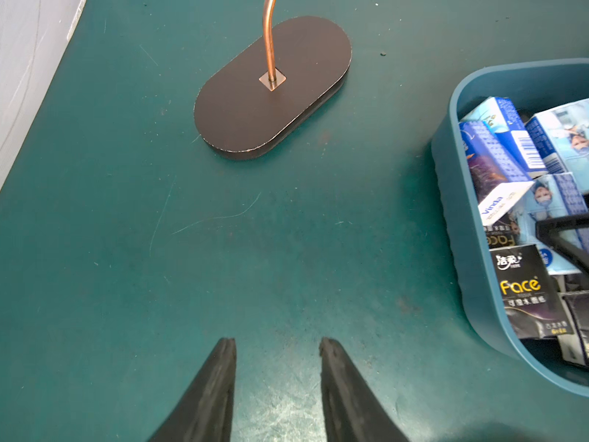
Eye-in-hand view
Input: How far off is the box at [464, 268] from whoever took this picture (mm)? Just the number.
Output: 222
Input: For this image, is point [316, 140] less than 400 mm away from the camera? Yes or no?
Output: Yes.
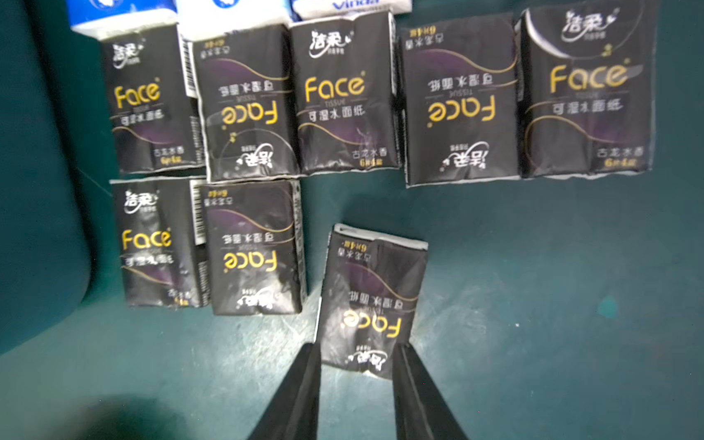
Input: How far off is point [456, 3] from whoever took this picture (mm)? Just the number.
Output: 130
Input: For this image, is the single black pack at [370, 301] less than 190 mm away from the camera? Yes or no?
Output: Yes.
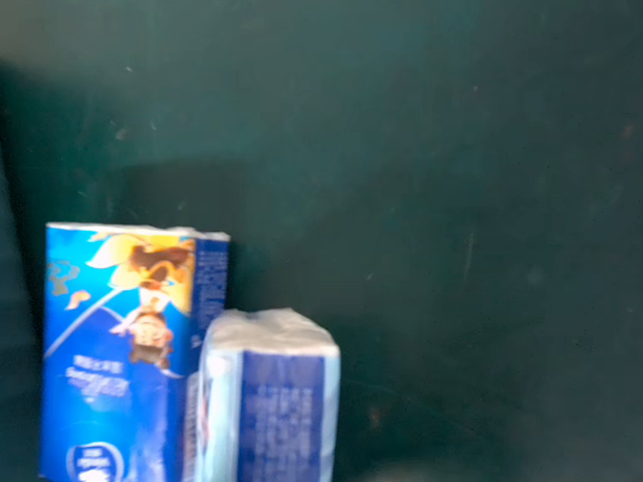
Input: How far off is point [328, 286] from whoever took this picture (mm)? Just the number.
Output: 126
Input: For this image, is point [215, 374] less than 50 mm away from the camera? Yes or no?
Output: No.
